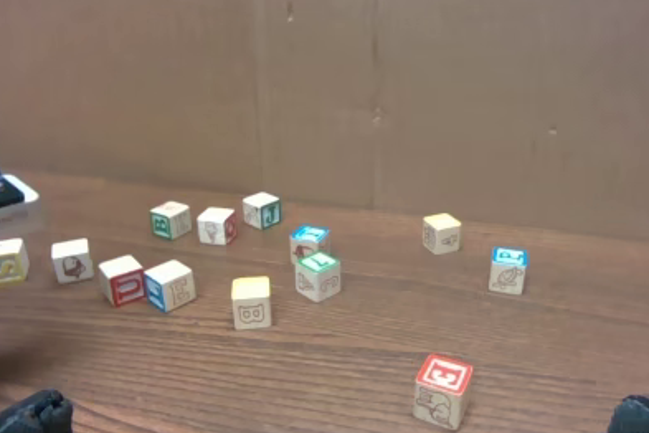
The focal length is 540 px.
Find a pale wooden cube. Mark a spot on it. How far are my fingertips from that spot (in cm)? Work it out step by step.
Where the fingertips would meet: at (352, 421), depth ~ 9.5 cm
Pale wooden cube: at (445, 375), depth ~ 33.5 cm
Ahead = object depth - fingertip depth = 33.5 - 9.5 = 24.0 cm
Right of the fingertips ~ 5.7 cm
Down from the fingertips ~ 6.0 cm
Distance = sqrt(ahead**2 + right**2 + down**2) = sqrt(24.0**2 + 5.7**2 + 6.0**2) = 25.4 cm
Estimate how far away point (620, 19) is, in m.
0.504
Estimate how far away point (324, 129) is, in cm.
63.7
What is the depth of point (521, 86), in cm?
55.4
